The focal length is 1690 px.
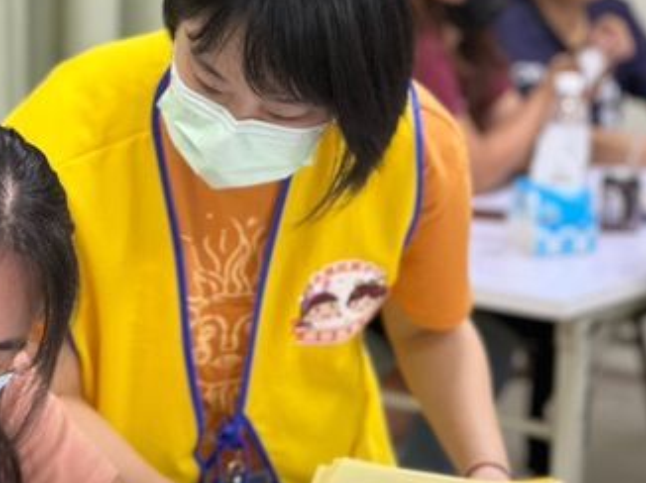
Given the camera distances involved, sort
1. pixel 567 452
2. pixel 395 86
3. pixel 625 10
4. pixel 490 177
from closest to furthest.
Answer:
1. pixel 395 86
2. pixel 567 452
3. pixel 490 177
4. pixel 625 10

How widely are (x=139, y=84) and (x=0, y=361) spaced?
429mm

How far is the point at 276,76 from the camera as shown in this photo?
145 cm

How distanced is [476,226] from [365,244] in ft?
5.12

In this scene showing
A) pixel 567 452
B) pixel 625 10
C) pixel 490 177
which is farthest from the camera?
pixel 625 10

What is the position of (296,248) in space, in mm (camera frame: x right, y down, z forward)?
(-27, 7, 1696)

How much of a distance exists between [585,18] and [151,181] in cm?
274

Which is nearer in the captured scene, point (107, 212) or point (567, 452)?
point (107, 212)

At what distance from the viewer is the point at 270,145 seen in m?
1.55

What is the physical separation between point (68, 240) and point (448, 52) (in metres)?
2.36

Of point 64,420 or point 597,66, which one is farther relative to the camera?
point 597,66

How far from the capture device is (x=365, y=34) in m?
1.45

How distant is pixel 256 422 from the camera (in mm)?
1720

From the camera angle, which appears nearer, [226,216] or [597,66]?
[226,216]

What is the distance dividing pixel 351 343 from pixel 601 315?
44.8 inches

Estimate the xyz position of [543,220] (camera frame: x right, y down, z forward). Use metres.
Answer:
(0.39, -0.04, 3.01)

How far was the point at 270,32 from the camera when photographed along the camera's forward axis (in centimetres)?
142

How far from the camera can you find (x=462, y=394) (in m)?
1.84

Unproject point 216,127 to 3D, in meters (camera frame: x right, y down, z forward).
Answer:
(-0.10, -0.10, 1.53)

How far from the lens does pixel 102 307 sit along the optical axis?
1.63 m

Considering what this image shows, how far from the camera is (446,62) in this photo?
11.3 feet

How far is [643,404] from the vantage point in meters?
4.97

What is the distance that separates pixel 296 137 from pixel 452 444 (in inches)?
18.5
